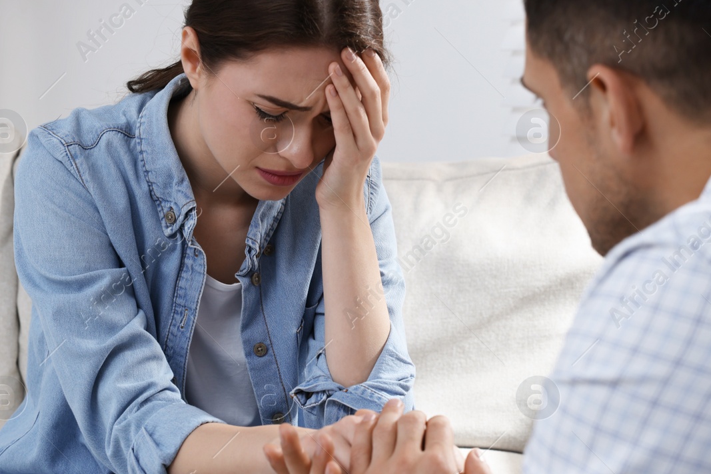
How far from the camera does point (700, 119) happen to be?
72 cm

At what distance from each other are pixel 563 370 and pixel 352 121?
654mm

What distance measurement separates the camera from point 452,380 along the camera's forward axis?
163 centimetres

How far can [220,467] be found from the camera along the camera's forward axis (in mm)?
1004

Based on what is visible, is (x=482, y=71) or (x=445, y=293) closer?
(x=445, y=293)

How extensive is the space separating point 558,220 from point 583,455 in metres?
1.15

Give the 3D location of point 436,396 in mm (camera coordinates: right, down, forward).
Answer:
(150, 296, 1628)

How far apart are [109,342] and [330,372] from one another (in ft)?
1.00

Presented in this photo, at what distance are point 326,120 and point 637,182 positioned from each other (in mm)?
559

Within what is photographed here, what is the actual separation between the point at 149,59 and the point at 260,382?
1439 millimetres

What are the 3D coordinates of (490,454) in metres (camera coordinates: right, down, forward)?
(0.25, 0.40, 1.59)

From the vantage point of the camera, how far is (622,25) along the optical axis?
74 centimetres

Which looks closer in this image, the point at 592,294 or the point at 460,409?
the point at 592,294

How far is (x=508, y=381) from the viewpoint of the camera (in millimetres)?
1618

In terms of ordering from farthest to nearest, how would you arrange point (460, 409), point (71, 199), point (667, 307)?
point (460, 409) > point (71, 199) > point (667, 307)

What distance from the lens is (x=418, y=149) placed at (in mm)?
2315

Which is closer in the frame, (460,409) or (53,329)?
(53,329)

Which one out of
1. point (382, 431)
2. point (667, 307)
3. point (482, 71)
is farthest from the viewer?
point (482, 71)

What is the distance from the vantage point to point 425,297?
64.7 inches

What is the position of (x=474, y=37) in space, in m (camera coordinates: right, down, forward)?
(0.30, -0.50, 2.24)

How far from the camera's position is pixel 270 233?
4.15ft

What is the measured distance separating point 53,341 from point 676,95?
77 centimetres

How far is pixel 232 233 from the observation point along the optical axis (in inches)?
50.6
